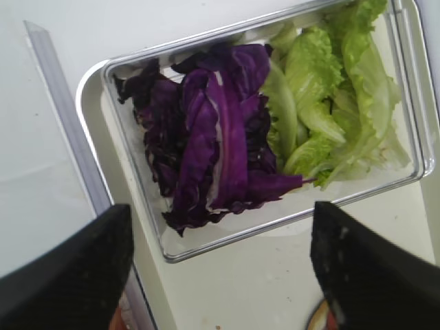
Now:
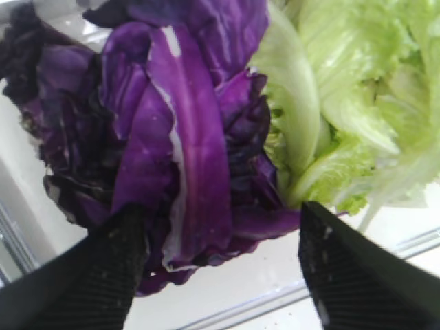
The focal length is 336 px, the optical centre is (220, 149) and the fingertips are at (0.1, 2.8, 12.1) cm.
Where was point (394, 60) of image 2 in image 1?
[332, 86]
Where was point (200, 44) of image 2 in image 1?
[232, 80]
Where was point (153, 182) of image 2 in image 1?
[204, 153]
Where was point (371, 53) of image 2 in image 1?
[323, 84]
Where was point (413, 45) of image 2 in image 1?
[341, 78]
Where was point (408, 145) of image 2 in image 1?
[352, 138]
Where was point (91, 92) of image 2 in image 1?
[175, 104]
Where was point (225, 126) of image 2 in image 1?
[245, 124]
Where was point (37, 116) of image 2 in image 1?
[147, 116]
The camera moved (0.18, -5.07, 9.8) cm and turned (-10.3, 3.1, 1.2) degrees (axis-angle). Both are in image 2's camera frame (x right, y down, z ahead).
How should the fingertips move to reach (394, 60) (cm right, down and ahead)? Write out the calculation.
In image 1: (332, 86)
Lens distortion: small
Without the rotation = (332, 86) rotated by (10.3, -3.1, -1.2) degrees = (315, 20)
Disparity in x = 315 - 394 = -79 px
Pixels from centre = 315 - 220 = 95 px
Depth = (focal length · move right - pixels from centre · move ahead) / disparity = (336 · 0.18 - 95 · 9.8) / (-79) = (60.48 - 931) / (-79) = -870.52 / (-79) = 11.0 cm
Right of the camera = (x - centre x) · depth / focal length = (394 - 220) · 11.0 / 336 = 5.7 cm
Down from the camera = (y - centre y) · depth / focal length = (60 - 149) · 11.0 / 336 = -2.9 cm
Offset = (right, down, depth) - fingertips = (5.7, -2.9, 11.0) - (0.1, 2.8, 12.1) = (5.6, -5.7, -1.1) cm
If I closed now, would that point be between the fingertips? no
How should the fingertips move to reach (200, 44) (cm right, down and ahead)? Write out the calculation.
In image 1: (232, 80)
Lens distortion: small
Without the rotation = (232, 80) rotated by (10.3, -3.1, -1.2) degrees = (212, 14)
Disparity in y = 14 - 44 = -30 px
Pixels from centre = 14 - 149 = -135 px
Depth = (focal length · move down - pixels from centre · move ahead) / disparity = (336 · (-5.07) - (-135) · 9.8) / (-30) = (-1703.52 - (-1323)) / (-30) = -380.52 / (-30) = 12.7 cm
Right of the camera = (x - centre x) · depth / focal length = (200 - 220) · 12.7 / 336 = -0.8 cm
Down from the camera = (y - centre y) · depth / focal length = (44 - 149) · 12.7 / 336 = -4.0 cm
Offset = (right, down, depth) - fingertips = (-0.8, -4.0, 12.7) - (0.1, 2.8, 12.1) = (-0.9, -6.8, 0.6) cm
If I closed now, would that point be between the fingertips? no
